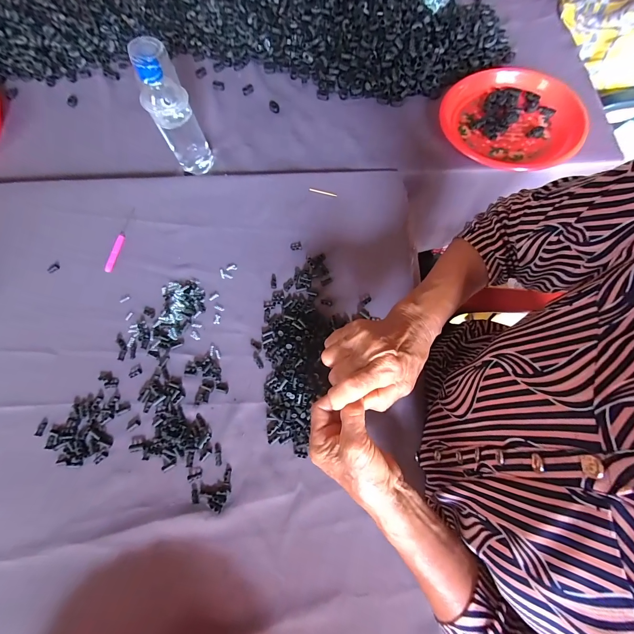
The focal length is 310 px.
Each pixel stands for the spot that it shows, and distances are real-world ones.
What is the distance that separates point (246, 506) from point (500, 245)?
1.358 ft

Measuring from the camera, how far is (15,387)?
1.363ft

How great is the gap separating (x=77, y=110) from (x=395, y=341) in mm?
774

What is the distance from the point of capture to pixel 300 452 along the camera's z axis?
373 mm

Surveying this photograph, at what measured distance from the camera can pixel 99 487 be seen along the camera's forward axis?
0.370m

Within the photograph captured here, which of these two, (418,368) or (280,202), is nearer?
(418,368)

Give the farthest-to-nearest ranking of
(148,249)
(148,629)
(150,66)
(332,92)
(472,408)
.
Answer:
(332,92) > (148,249) > (150,66) > (148,629) > (472,408)

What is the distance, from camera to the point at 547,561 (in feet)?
0.623

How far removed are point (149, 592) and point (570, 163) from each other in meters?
0.854

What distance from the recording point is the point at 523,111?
551 mm

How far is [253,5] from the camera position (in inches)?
24.14

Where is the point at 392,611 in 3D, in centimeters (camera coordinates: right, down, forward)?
(7.9, 30.9, 32.1)

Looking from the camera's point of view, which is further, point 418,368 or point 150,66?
point 150,66

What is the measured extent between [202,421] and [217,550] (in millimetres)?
141

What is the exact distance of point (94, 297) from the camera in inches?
17.96

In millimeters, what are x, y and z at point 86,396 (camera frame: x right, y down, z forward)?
(-306, 105, 406)

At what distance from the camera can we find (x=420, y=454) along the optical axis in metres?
0.358

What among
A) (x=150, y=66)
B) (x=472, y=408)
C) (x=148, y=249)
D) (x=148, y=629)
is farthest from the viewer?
(x=148, y=249)

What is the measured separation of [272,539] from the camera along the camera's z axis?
34.4 cm

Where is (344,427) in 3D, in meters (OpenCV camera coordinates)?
(0.025, 0.098, 0.271)

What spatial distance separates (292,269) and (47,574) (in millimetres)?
464

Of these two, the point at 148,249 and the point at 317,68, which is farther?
the point at 317,68

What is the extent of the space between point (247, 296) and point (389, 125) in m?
0.421
